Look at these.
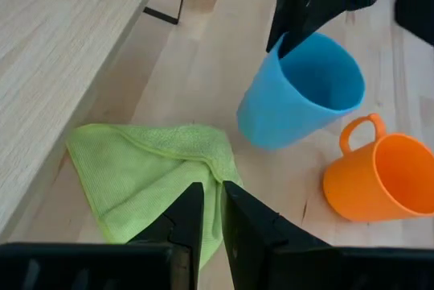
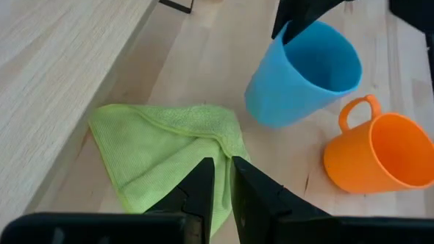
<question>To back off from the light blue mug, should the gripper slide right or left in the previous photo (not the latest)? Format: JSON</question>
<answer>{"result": "left"}</answer>
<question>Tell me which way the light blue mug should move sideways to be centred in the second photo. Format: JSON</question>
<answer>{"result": "left"}</answer>
